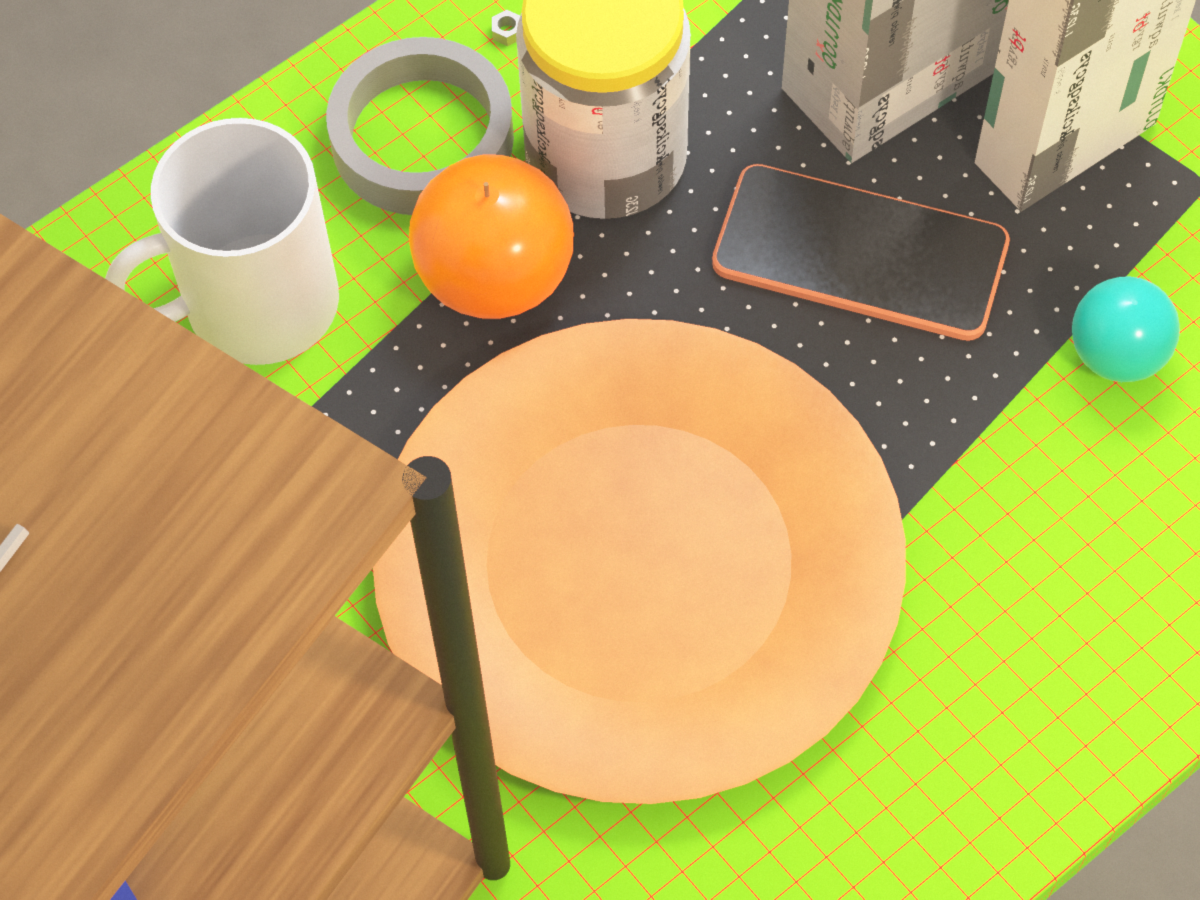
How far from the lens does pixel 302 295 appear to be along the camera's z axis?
1.23 meters

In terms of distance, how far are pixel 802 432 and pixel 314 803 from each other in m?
0.38

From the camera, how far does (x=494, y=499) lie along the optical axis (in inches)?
48.35

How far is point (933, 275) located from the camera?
1280mm

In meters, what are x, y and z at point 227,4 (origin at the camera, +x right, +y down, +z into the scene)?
(-0.341, -0.408, 2.274)

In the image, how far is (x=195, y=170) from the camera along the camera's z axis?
1.23m

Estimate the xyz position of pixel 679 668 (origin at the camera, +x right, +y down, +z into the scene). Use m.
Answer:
(0.038, 0.104, 1.187)

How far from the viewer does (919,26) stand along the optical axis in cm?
124.8

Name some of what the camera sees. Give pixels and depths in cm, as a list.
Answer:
- nut [505, 21]: 136.4 cm
- ball [1125, 329]: 121.6 cm

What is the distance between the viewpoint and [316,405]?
4.133 ft

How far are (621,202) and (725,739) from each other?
297mm

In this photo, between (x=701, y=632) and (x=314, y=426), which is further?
(x=701, y=632)

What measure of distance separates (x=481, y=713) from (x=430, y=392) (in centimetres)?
32.7

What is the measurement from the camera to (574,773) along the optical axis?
1152mm

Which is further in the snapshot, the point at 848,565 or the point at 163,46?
the point at 163,46

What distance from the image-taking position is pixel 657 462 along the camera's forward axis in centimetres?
123.7

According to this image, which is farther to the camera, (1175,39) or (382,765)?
(1175,39)

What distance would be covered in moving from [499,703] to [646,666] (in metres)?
0.07
